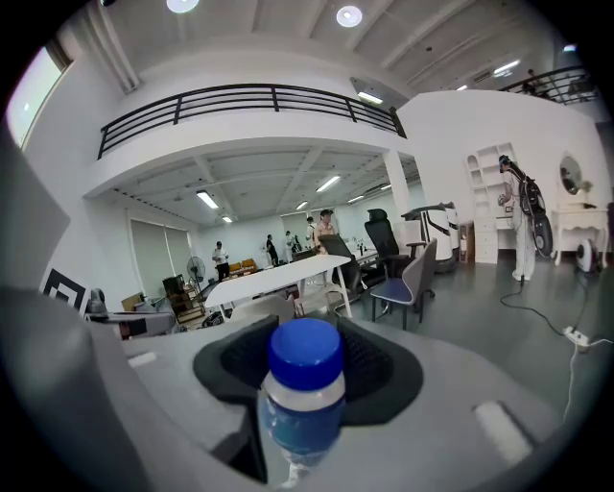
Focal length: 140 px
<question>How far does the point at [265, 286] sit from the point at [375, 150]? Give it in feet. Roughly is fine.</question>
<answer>10 ft</answer>
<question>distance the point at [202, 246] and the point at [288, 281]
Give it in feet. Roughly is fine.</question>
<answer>18 ft</answer>
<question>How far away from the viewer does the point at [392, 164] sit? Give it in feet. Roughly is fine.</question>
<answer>8 ft</answer>
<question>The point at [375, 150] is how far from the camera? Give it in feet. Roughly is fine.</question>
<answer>8 ft</answer>
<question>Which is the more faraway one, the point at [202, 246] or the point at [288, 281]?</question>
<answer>the point at [202, 246]</answer>
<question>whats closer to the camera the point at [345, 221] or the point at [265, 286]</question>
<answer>the point at [265, 286]</answer>
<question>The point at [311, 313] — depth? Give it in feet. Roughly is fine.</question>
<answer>6 ft</answer>
